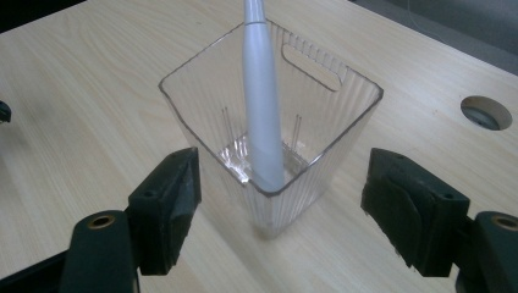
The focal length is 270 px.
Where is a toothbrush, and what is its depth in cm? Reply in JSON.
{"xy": [263, 104], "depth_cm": 18.0}
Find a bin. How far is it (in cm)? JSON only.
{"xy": [183, 104], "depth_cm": 19.1}
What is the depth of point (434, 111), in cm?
28.6
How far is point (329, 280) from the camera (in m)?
0.20
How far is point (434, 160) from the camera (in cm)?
25.3
